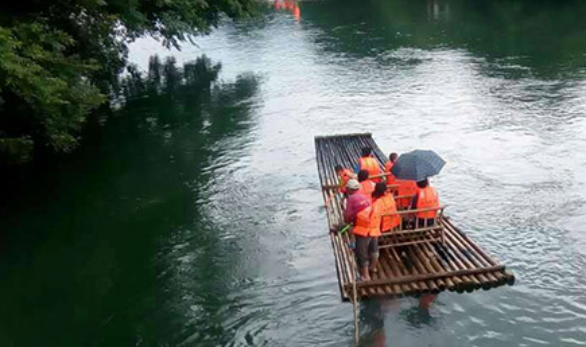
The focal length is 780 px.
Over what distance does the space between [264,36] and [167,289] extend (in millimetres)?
22266

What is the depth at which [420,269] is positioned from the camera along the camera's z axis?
10.7m

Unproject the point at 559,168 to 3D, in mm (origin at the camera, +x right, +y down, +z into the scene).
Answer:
(5447, -86, 15464)

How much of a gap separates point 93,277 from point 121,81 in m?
13.5

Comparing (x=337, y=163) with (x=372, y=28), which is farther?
(x=372, y=28)

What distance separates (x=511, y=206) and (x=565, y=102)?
8047mm

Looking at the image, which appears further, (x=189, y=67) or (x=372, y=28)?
(x=372, y=28)

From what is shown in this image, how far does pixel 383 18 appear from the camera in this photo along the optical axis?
37.8m

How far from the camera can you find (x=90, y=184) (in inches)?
625

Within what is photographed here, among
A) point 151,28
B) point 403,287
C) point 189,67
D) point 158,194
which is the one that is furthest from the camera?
point 189,67

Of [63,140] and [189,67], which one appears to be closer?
[63,140]

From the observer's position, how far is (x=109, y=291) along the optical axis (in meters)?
11.6

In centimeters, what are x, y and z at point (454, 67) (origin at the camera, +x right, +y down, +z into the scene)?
(547, -358, 2588)

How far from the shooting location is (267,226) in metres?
13.5

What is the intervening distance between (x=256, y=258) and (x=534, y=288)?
4250 millimetres

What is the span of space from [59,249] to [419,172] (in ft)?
19.4

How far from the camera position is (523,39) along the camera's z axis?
3075 centimetres

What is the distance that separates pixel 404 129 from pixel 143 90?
8.78 m

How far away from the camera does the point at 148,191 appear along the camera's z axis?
15460mm

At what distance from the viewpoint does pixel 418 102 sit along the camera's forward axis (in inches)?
835

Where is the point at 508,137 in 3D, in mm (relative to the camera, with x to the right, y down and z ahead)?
(5005, -823, 17690)

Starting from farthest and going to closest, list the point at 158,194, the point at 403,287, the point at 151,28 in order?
the point at 151,28, the point at 158,194, the point at 403,287

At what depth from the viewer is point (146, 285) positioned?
11.7m
